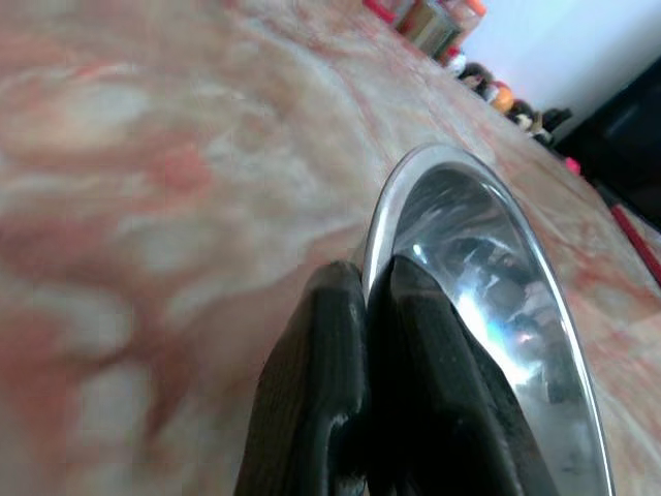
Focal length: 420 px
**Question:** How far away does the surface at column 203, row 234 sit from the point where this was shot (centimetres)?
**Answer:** 19.8 centimetres

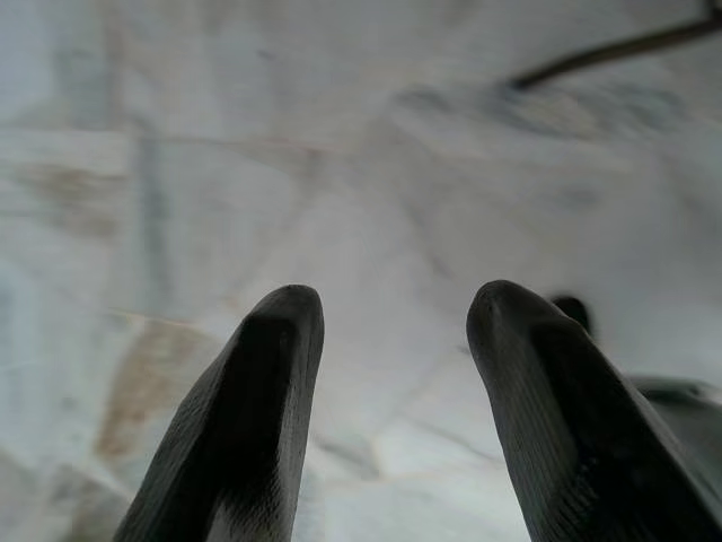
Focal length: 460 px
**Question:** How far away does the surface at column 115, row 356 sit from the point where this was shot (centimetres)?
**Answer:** 84.9 centimetres

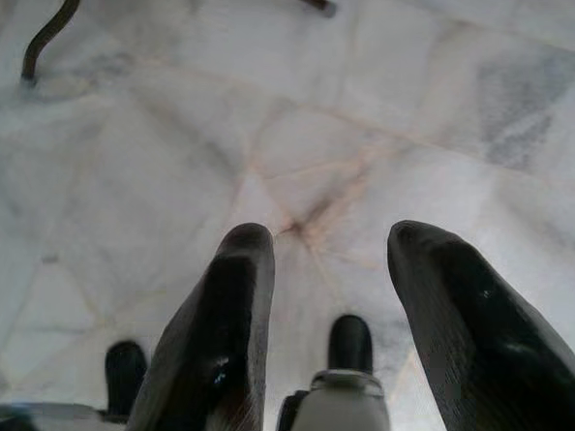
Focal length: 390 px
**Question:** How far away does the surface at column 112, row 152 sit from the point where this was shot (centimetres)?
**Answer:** 77.5 centimetres

